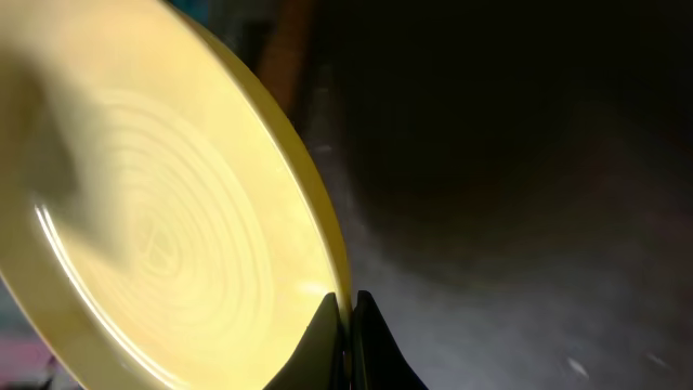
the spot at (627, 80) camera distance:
171 mm
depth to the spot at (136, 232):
154 mm
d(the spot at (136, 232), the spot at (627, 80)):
242 mm
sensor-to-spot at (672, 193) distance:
159 mm
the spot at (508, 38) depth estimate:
205 mm
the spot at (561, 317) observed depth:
183 mm
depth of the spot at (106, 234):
162 mm
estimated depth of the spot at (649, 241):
163 mm
